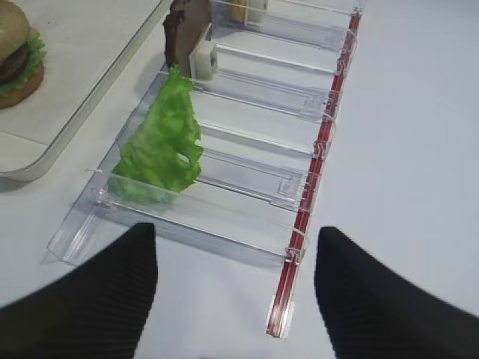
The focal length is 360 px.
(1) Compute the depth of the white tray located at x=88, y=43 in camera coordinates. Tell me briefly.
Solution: 16.6 inches or so.
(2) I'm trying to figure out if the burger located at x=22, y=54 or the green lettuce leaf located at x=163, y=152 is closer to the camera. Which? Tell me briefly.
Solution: The green lettuce leaf, it seems.
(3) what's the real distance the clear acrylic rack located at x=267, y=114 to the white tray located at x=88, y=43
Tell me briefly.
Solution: ~8.9 inches
